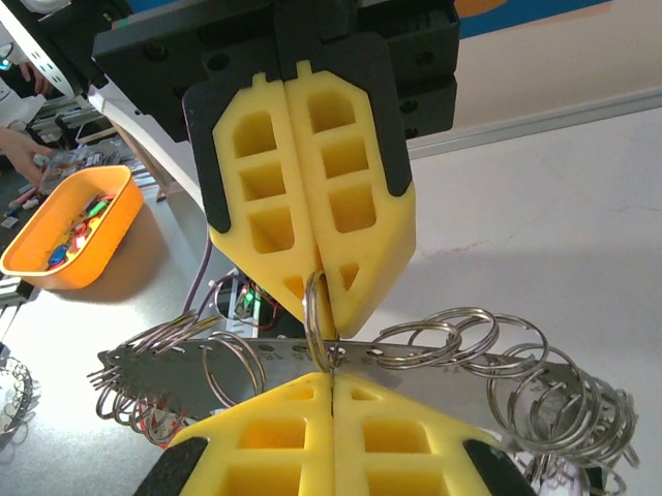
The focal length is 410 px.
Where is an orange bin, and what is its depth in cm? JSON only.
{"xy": [24, 260], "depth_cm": 67.7}
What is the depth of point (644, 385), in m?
0.391
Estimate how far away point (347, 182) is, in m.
0.093
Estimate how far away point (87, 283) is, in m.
0.655
